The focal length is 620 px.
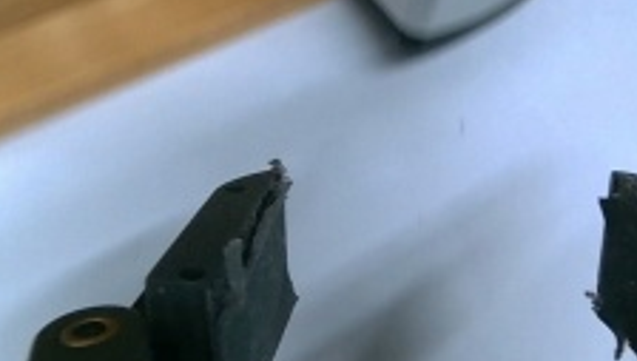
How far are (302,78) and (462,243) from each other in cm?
6.0

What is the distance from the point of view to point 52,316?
0.141 m

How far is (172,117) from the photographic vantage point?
0.160 meters

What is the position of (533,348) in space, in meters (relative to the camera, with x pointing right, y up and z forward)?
(0.051, -0.040, 0.140)

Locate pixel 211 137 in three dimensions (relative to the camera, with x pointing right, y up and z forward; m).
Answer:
(-0.026, 0.011, 0.158)

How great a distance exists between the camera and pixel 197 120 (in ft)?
0.523

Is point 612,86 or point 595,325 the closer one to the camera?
point 595,325

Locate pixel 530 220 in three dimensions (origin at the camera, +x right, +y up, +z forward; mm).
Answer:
(54, -10, 152)

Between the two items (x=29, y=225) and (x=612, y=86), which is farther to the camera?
(x=612, y=86)

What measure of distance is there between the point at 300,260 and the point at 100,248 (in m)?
0.045

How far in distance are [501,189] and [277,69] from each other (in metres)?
0.067

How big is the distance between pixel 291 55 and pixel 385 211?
50 millimetres

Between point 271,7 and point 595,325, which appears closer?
point 595,325

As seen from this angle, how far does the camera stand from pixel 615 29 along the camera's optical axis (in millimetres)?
176

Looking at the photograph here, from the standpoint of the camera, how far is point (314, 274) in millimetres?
146

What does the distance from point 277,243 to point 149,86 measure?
8.5 cm

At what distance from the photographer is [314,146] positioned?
158mm

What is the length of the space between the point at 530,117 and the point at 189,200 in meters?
0.092

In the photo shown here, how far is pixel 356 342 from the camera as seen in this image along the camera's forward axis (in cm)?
14.0

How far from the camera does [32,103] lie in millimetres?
151

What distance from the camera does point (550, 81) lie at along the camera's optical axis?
0.551 feet
